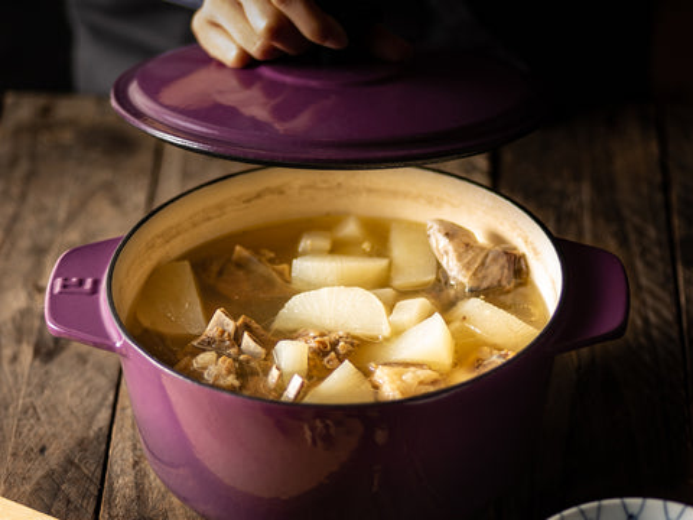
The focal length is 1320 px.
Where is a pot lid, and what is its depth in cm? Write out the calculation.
Location: (331, 109)
Edge pixels: (111, 103), (539, 111)
Apparent size = √((539 − 111)² + (111 − 103)²) = 428 px
Physical size ≈ 21.9 cm
Depth = focal length × physical size ÷ apparent size = 1320 × 21.9 ÷ 428 = 67.5 cm
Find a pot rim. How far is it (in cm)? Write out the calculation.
Location: (344, 405)
Edge pixels: (106, 296), (556, 314)
Apparent size = √((556 − 106)² + (314 − 296)²) = 450 px
Physical size ≈ 21.6 cm
Depth = focal length × physical size ÷ apparent size = 1320 × 21.6 ÷ 450 = 63.4 cm
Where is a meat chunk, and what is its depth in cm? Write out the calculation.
Location: (474, 259)
Edge pixels: (428, 236), (523, 280)
Apparent size = √((523 − 428)² + (280 − 236)²) = 105 px
Physical size ≈ 6.0 cm
Depth = focal length × physical size ÷ apparent size = 1320 × 6.0 ÷ 105 = 75.4 cm
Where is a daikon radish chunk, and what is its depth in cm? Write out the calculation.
Location: (335, 312)
Edge pixels: (279, 311), (386, 314)
Apparent size = √((386 − 279)² + (314 − 311)²) = 107 px
Physical size ≈ 5.9 cm
Depth = focal length × physical size ÷ apparent size = 1320 × 5.9 ÷ 107 = 72.8 cm
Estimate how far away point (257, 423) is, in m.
0.608
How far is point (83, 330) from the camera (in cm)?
66.7
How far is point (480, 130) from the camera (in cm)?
66.9
